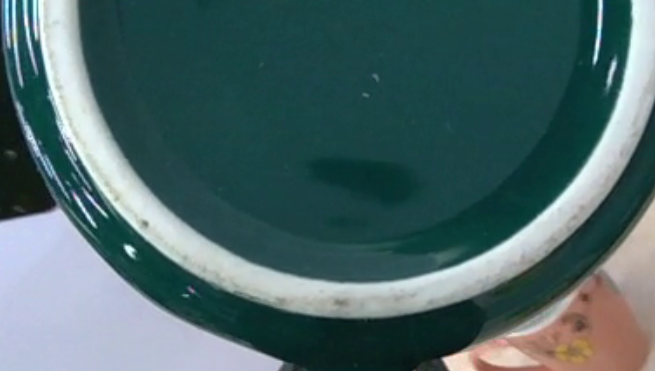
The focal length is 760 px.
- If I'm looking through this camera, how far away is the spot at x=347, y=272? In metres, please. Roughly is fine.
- 0.09 metres or so.
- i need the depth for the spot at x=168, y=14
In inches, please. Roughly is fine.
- The spot at x=168, y=14 sits about 4 inches away.
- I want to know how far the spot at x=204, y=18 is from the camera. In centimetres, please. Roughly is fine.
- Its depth is about 10 centimetres.
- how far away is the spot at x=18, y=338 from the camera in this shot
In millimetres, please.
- It's 706 millimetres away.
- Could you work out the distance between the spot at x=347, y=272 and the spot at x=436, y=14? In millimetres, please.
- Looks like 34 millimetres.
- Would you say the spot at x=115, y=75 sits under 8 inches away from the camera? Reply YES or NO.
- YES
